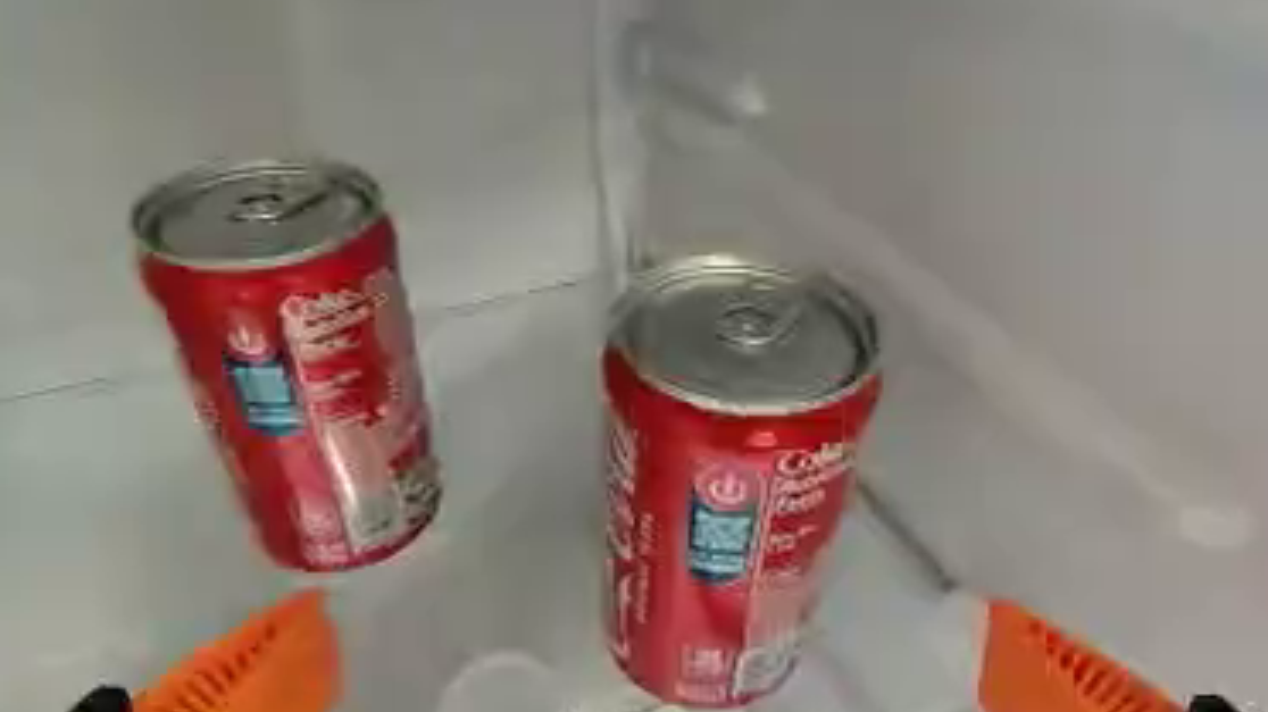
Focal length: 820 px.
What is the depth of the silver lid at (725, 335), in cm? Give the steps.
Actual span: about 5.3 cm
Edges: (611, 335), (877, 335)
Apparent span = 877 - 611 = 266 px
Distance from the camera = focal length * actual span / apparent span = 820 * 5.3 / 266 = 16.3 cm
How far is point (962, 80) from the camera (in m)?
0.191
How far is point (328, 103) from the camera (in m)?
0.298
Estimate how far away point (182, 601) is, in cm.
38.9
